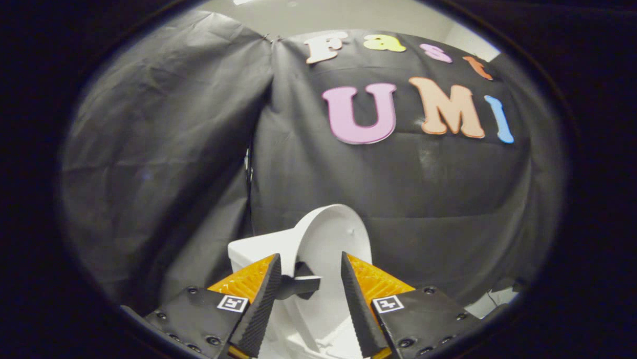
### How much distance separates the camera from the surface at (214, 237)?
18.3 inches

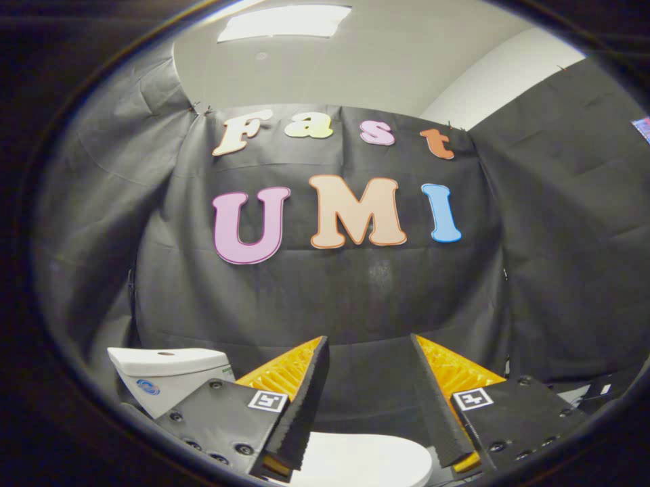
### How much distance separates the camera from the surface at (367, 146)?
34.1 inches

